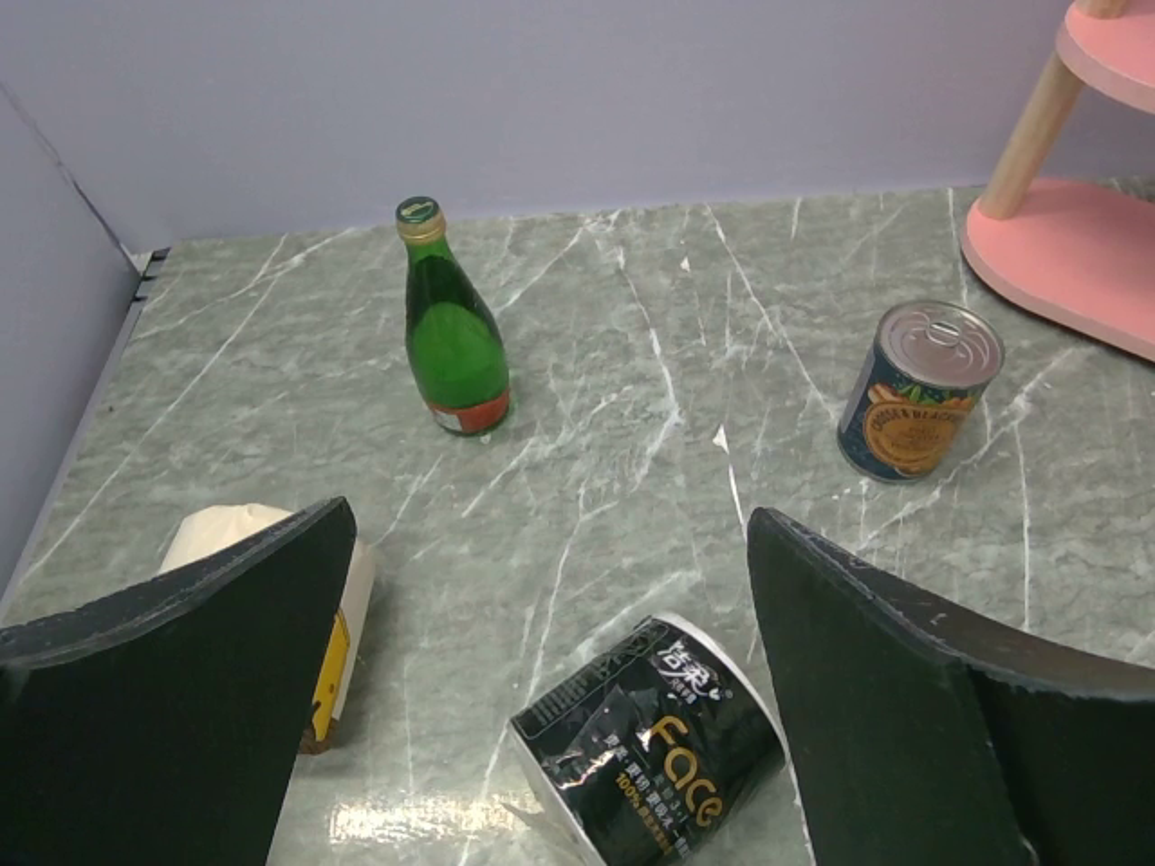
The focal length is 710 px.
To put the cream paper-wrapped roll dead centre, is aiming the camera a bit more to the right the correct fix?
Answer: no
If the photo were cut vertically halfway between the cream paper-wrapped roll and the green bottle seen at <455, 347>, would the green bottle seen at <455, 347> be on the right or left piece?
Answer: right
